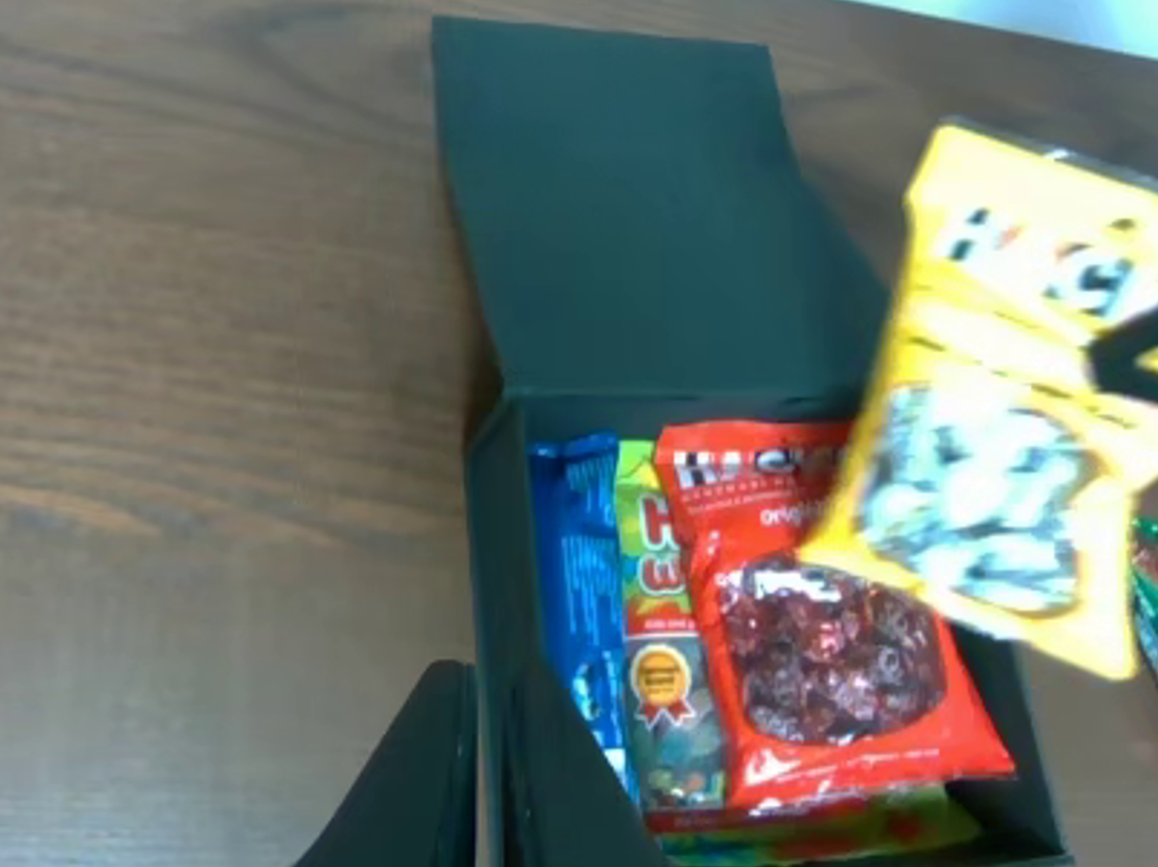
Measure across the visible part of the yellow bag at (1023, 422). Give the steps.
Actual size ≈ 14.6 cm
Edge pixels: (955, 616), (1111, 176)
Size in pixels = √((1111 − 955)² + (616 − 176)²) = 467 px
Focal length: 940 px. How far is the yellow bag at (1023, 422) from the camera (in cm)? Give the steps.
Distance from the camera = focal length × actual size / size in pixels = 940 × 14.6 / 467 = 29.4 cm
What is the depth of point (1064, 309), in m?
0.284
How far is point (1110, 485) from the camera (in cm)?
29.0
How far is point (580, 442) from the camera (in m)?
0.393
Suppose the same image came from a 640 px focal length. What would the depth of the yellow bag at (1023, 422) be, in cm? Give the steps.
Distance from the camera = focal length × actual size / size in pixels = 640 × 14.6 / 467 = 20.0 cm
